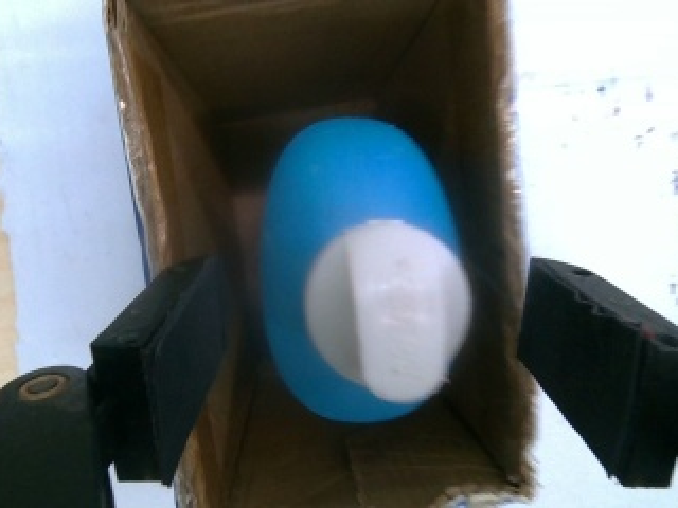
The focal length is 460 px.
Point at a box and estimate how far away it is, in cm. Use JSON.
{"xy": [238, 68], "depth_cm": 17.9}
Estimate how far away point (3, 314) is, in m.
0.287
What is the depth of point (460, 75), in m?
0.139
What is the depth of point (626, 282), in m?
0.296
